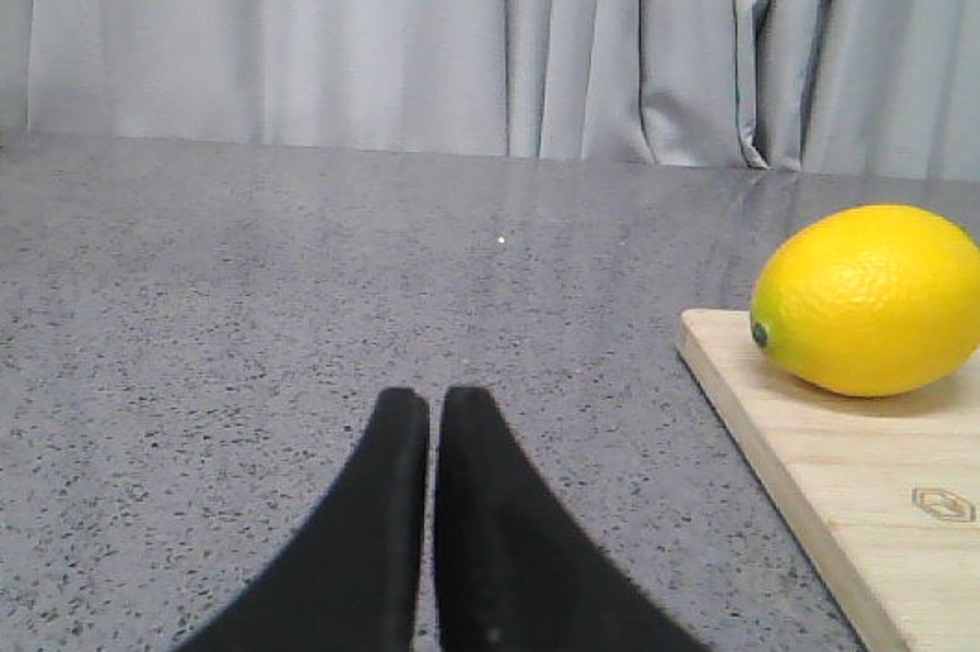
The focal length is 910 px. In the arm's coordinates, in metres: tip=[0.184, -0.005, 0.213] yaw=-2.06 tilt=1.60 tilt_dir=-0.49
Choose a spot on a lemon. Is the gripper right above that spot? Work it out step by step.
Lemon: at (875, 299)
Spot straight below the gripper: below the picture
Offset right in the picture ≈ 0.150 m
Offset up in the picture ≈ 0.175 m
Picture right, in the arm's axes = (cos(yaw), sin(yaw)) = (cos(-2.06), sin(-2.06)) = (-0.470, -0.883)
Picture up, in the arm's axes = (-sin(yaw), cos(yaw)) = (0.883, -0.470)
Move = offset right × picture right + offset up × picture up = 0.150 × (-0.470, -0.883) + 0.175 × (0.883, -0.470) = (0.084, -0.215) m
New position = tip + move = (0.184, -0.005) + (0.084, -0.215) = (0.268, -0.220) m
Length of the move = √(0.084² + (-0.215)²) = 0.231 m
Lined up (within 0.02 m)? 0.231 ≥ 0.02, so no
